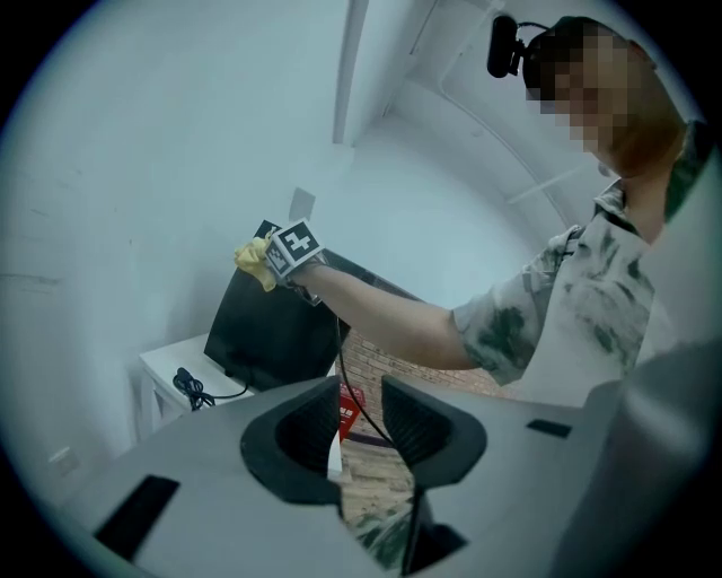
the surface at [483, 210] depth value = 1.54 meters
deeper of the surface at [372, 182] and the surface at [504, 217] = The surface at [504, 217]
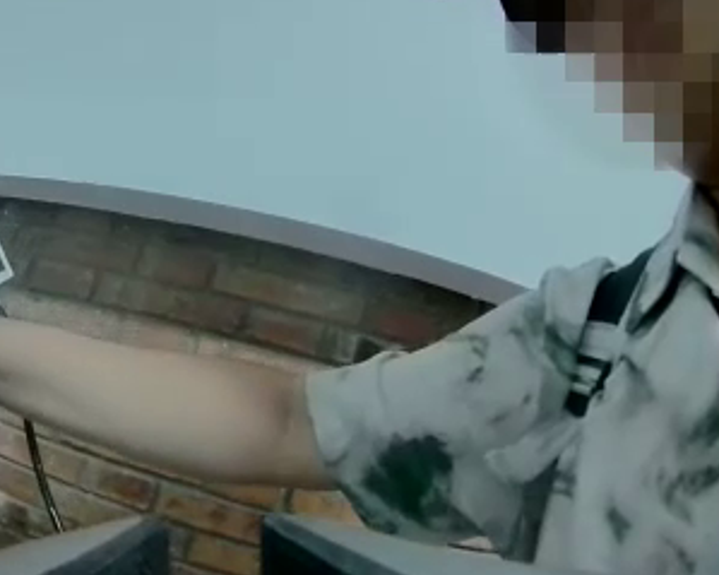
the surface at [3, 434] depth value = 0.35 meters
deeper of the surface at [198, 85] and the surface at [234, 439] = The surface at [198, 85]
